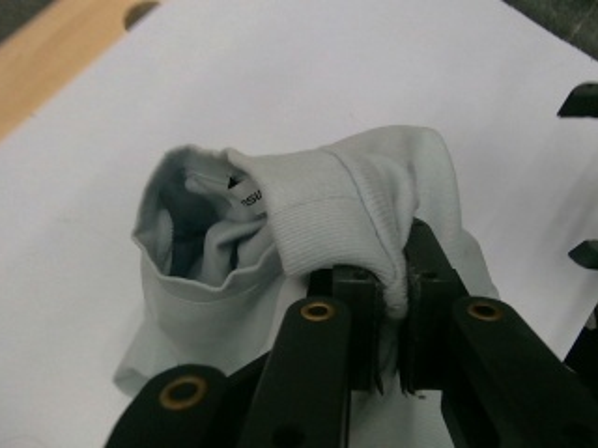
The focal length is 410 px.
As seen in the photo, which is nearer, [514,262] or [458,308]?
[458,308]

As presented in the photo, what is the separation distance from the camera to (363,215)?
93mm

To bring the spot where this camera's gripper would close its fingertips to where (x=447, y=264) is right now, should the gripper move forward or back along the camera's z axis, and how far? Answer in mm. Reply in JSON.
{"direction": "back", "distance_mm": 25}

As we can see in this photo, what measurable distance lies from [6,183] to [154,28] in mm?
192

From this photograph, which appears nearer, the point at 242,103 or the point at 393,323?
the point at 393,323

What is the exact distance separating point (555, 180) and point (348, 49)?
233 mm

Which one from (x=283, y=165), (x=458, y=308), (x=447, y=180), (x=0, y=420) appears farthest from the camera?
(x=0, y=420)

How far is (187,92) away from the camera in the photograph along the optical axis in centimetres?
38.5

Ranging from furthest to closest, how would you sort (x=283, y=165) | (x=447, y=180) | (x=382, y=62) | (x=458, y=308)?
1. (x=382, y=62)
2. (x=447, y=180)
3. (x=283, y=165)
4. (x=458, y=308)

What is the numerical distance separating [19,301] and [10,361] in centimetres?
4.6

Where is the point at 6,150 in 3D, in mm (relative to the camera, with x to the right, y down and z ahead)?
(-252, -64, 375)

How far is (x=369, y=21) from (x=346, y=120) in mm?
112

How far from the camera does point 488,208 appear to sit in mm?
351

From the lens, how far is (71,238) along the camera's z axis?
0.356 m

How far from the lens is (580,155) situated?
1.180 feet

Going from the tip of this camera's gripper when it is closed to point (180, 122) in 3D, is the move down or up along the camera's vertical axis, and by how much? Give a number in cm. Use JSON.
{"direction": "up", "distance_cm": 9.4}

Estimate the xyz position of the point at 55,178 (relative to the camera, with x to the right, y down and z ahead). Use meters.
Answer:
(-0.209, -0.039, 0.368)

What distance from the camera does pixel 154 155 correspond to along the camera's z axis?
1.218 feet

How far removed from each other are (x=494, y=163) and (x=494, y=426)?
1.158ft

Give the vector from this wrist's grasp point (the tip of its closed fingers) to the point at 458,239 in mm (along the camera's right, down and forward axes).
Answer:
(39, 4, 35)

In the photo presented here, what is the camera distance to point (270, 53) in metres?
0.393

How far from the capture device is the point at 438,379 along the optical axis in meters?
0.081

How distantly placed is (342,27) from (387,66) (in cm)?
6.1

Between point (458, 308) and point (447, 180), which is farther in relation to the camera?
point (447, 180)

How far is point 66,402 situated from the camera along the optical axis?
32.5 cm

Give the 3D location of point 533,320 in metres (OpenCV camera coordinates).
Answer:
(0.200, 0.082, 0.327)

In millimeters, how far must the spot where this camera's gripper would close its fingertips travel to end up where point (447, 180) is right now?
48
